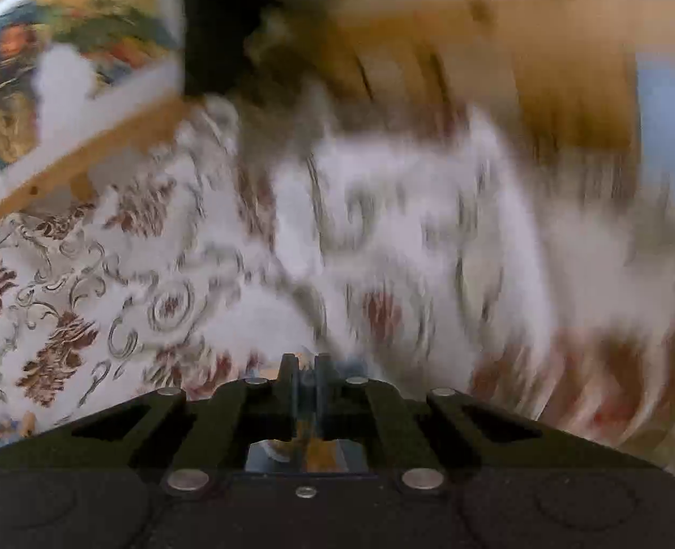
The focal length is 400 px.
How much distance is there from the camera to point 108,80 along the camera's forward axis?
73.4 cm

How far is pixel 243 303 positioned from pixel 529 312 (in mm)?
264

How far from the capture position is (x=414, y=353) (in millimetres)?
220

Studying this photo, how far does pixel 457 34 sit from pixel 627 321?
336 mm

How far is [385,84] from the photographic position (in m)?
0.535

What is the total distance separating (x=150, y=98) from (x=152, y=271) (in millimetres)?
526

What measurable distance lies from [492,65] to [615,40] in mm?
147

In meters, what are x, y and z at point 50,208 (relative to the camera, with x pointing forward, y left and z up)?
(0.734, 0.655, 0.150)

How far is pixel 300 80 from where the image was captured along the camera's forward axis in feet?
2.232

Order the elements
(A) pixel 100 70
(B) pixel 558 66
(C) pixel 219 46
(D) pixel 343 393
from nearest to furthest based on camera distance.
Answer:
1. (D) pixel 343 393
2. (B) pixel 558 66
3. (C) pixel 219 46
4. (A) pixel 100 70

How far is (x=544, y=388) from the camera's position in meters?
0.125

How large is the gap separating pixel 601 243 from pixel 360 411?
0.163m

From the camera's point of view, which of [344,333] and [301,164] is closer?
[344,333]

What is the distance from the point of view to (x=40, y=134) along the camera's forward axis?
708 millimetres

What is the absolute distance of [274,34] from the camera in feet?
2.452

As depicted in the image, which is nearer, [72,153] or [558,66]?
[558,66]

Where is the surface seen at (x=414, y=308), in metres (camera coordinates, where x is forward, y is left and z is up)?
(0.224, -0.044, -0.019)

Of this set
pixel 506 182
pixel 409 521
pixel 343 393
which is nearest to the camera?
pixel 409 521

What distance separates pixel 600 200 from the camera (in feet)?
0.699

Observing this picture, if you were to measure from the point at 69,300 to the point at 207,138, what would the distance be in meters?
0.346

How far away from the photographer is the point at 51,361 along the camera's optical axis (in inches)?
16.40

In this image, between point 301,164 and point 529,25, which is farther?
point 301,164

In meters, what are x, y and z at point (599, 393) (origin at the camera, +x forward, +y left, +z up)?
(0.113, -0.092, -0.041)
